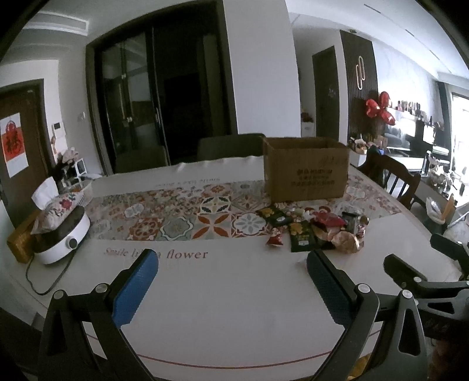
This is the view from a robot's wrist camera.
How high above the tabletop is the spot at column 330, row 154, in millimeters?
Relative to the tabletop, the height of the spot at column 330, row 154 is 136 millimeters.
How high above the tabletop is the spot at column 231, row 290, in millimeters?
Measured up from the tabletop, the spot at column 231, row 290 is at 0 millimeters.
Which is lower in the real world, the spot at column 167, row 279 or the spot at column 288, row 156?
The one that's lower is the spot at column 167, row 279.
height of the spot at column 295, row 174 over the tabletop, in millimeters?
Relative to the tabletop, the height of the spot at column 295, row 174 is 82 millimeters.
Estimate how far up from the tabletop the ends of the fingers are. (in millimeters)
The tool tip's height over the tabletop is 168 millimeters.
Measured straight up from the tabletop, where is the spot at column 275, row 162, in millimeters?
Measured up from the tabletop, the spot at column 275, row 162 is at 119 millimeters.
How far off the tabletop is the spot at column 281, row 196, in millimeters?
Relative to the tabletop, the height of the spot at column 281, row 196 is 18 millimeters.
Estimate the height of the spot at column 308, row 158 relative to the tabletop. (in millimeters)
Relative to the tabletop, the height of the spot at column 308, row 158 is 126 millimeters.
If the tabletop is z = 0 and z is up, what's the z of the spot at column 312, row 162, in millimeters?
The spot at column 312, row 162 is 116 millimeters above the tabletop.
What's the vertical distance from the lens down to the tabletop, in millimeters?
The camera is 262 millimeters above the tabletop.
